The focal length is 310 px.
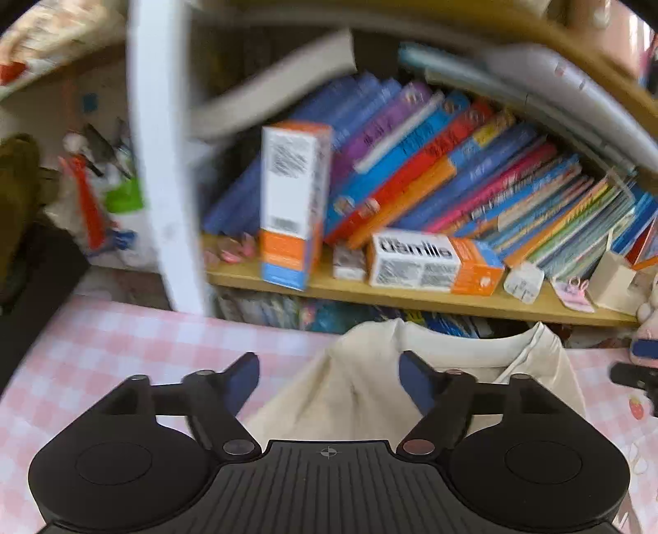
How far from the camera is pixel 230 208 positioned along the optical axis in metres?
0.329

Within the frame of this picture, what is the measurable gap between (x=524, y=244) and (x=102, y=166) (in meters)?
0.526

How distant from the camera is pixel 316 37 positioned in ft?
0.830

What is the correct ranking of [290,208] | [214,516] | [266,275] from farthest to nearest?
[266,275], [290,208], [214,516]

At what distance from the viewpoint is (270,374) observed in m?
0.257

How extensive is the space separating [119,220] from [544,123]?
0.494 m

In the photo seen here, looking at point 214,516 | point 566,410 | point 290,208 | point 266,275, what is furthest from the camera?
point 266,275

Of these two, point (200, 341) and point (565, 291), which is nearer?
point (200, 341)

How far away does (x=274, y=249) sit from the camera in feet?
0.920

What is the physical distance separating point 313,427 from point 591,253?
0.425 m

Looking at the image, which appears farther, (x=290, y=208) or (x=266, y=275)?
(x=266, y=275)

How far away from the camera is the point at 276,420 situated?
0.694 ft

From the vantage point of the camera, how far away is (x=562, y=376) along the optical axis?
0.245m

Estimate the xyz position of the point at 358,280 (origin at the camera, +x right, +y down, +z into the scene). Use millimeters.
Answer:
(30, -3, 314)

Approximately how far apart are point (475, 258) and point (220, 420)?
0.981 ft

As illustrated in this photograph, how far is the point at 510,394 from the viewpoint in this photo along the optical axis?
0.259 feet

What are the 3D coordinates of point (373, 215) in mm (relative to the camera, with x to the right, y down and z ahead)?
(47, -74, 327)

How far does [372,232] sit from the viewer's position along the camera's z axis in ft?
1.059

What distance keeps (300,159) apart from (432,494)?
0.766ft

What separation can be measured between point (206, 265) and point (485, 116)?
332 millimetres

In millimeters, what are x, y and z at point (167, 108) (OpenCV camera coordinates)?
(-131, -141, 193)

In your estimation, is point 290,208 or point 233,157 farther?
point 233,157

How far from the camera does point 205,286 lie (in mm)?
305
